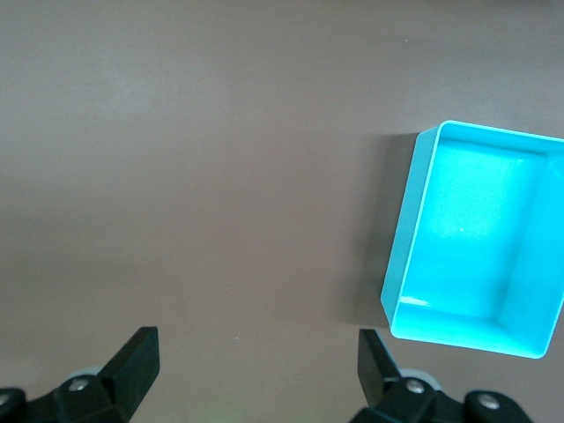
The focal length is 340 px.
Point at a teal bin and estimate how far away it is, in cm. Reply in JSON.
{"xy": [474, 279], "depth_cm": 59.0}
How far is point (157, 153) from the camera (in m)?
0.560
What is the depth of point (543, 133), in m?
0.549
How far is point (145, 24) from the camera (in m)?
0.523
